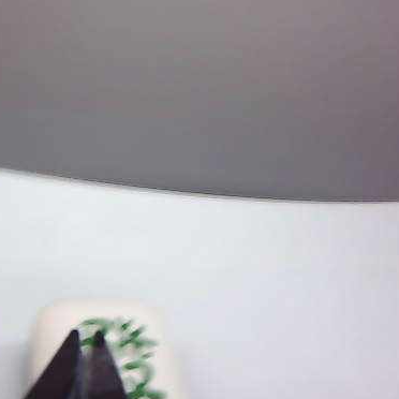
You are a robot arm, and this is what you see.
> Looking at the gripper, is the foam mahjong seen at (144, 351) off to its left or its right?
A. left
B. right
B
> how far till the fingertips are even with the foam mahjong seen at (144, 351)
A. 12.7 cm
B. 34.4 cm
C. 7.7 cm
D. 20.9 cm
A
